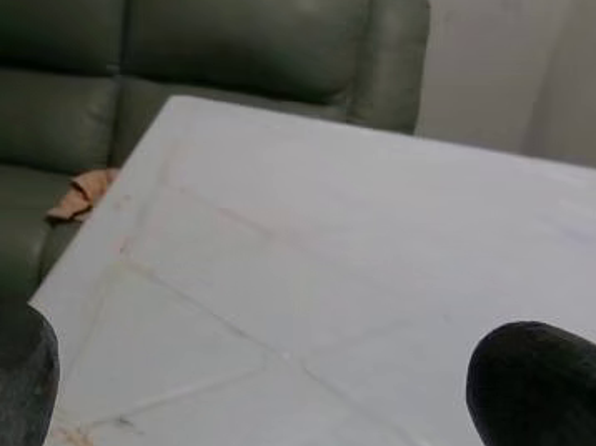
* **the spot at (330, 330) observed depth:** 0.370 meters.
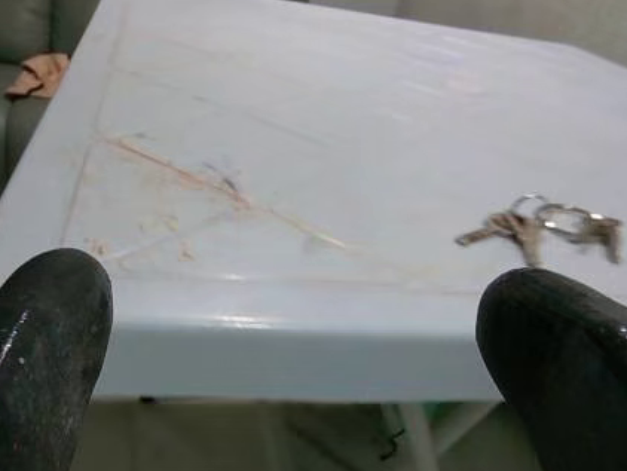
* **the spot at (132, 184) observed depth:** 0.327 meters.
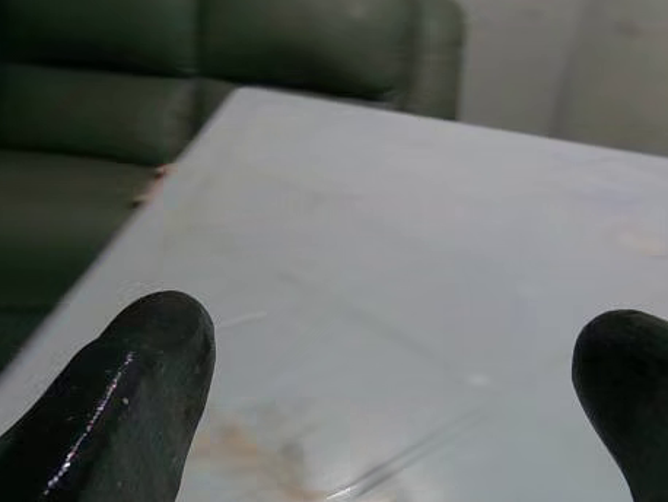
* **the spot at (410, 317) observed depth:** 0.340 meters.
